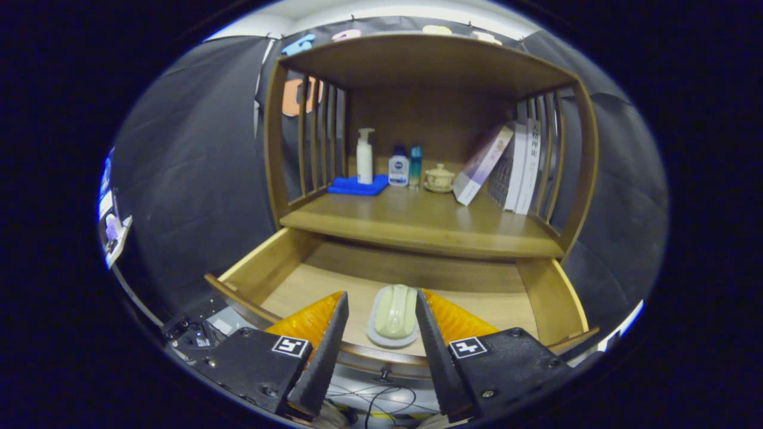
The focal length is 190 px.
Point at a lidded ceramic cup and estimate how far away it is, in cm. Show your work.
Pixel: (439, 177)
Edge pixels: (422, 174), (452, 181)
Size in pixels = sqrt((452 - 422)^2 + (181 - 174)^2) = 31 px
Real size ≈ 8.5 cm
Distance from the camera = focal length * real size / size in pixels = 190 * 8.5 / 31 = 52.1 cm
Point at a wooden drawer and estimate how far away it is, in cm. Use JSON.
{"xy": [271, 262], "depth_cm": 28.7}
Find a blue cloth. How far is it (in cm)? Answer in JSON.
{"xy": [357, 186], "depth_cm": 48.6}
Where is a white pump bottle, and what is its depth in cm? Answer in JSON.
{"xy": [365, 156], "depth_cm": 50.9}
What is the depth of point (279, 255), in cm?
31.0
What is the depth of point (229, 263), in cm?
82.2
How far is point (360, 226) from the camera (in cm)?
31.8
